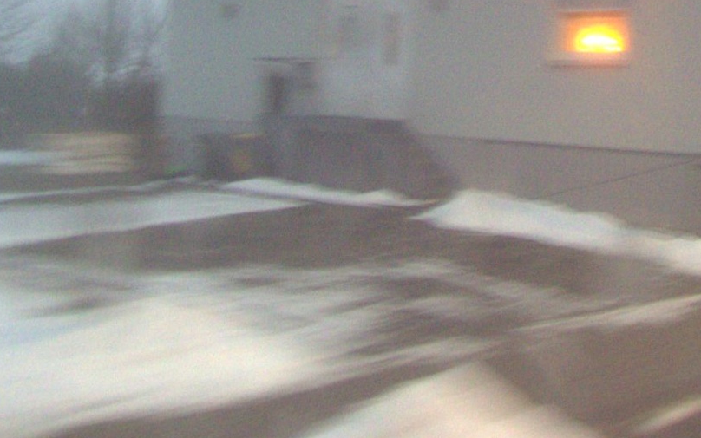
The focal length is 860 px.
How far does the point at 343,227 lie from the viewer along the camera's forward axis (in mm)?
10050

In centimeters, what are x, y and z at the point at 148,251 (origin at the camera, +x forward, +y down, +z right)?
(839, 28, -192)

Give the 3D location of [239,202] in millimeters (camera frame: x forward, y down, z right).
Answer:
(12412, -240, -1580)

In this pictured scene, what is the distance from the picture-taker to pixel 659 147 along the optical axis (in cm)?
1121

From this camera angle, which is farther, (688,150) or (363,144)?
(363,144)

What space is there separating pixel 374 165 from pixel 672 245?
638 cm

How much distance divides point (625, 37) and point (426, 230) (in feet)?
13.5

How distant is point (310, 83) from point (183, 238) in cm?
666

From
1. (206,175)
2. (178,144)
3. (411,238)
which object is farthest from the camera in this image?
(178,144)

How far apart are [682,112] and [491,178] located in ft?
10.0

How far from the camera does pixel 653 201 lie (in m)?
11.3

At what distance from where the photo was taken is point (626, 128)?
37.7 feet

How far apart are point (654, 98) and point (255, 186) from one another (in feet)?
21.3

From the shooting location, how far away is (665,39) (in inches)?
435

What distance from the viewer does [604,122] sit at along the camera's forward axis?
1170 cm

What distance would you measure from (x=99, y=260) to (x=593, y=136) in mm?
7012

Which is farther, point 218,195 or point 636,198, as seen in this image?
point 218,195

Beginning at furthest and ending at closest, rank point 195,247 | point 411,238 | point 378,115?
point 378,115 > point 411,238 > point 195,247

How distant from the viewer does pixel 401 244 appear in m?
9.07

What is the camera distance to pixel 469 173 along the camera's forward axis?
13.3 m

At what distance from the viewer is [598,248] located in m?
9.33

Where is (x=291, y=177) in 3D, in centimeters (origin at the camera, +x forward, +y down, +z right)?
(1594, -74, -107)
